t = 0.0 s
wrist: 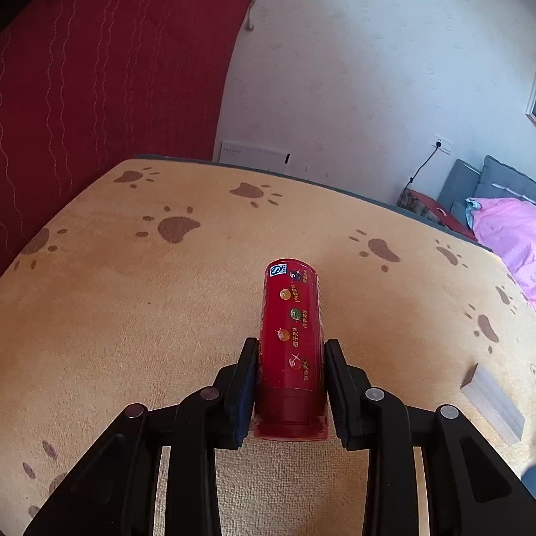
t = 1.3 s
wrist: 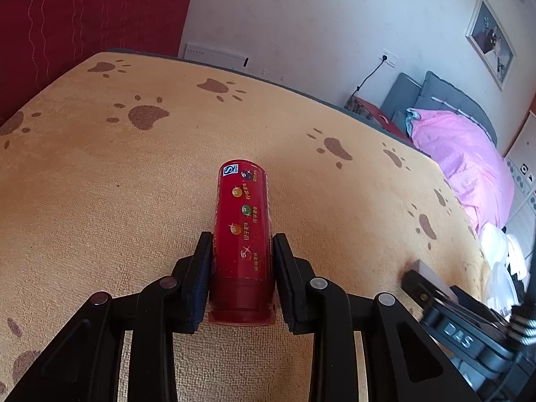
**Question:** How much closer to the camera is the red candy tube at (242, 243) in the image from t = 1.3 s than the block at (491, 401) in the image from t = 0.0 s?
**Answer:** 4 cm.

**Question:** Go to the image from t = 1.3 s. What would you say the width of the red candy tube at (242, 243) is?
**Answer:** 3 cm.

